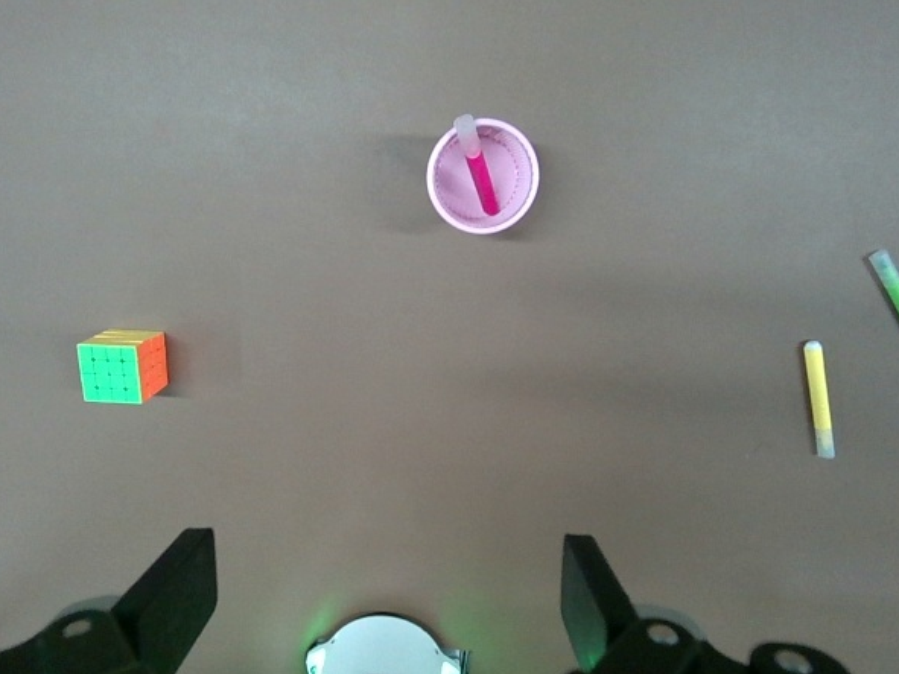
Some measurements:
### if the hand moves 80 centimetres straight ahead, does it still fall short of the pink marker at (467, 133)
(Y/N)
N

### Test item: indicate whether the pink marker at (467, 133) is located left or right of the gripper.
right

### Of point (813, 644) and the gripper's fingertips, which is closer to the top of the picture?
the gripper's fingertips

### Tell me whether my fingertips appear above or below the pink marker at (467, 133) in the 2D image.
below

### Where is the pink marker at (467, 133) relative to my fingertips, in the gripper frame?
4.2 centimetres to the right, 20.0 centimetres up and 31.0 centimetres forward

